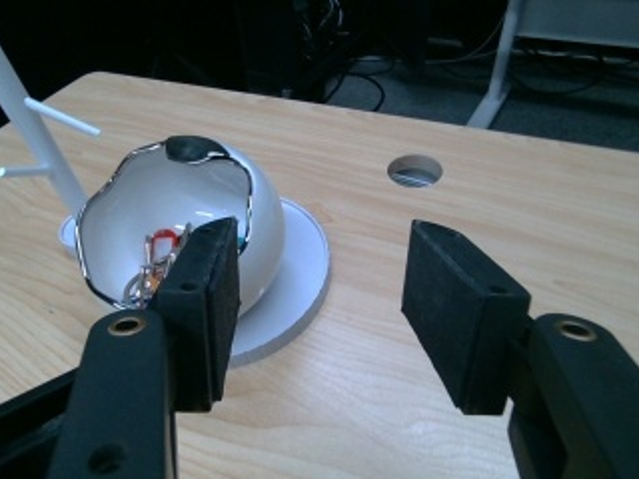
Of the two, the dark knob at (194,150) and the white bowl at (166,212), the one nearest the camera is the dark knob.
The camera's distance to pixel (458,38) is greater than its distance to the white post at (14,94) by 163.9 centimetres.
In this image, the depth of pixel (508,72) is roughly 165.3 centimetres.
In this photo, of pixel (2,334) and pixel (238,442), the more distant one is pixel (2,334).
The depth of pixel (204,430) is 26.2 centimetres.
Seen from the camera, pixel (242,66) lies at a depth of 138.5 centimetres.
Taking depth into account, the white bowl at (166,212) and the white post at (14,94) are 13.1 centimetres apart.
